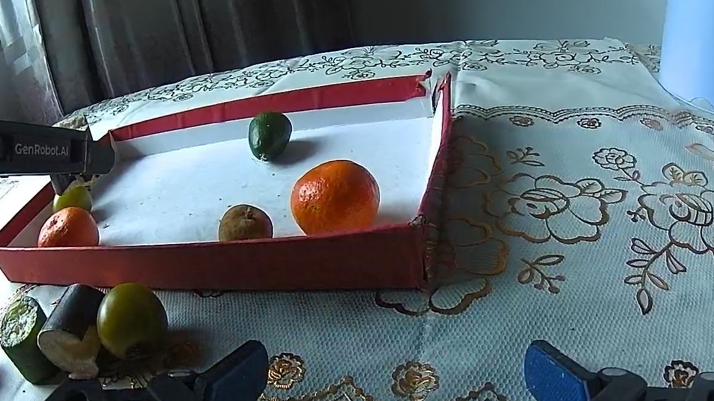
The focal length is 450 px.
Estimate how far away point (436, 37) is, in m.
1.10
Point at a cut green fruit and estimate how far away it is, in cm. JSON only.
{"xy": [269, 130], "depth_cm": 30.2}
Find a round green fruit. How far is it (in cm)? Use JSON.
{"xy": [132, 320], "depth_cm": 16.7}
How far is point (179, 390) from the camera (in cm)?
8.0
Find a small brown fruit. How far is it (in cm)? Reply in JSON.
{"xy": [245, 222], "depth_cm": 21.2}
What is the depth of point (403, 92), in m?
0.33
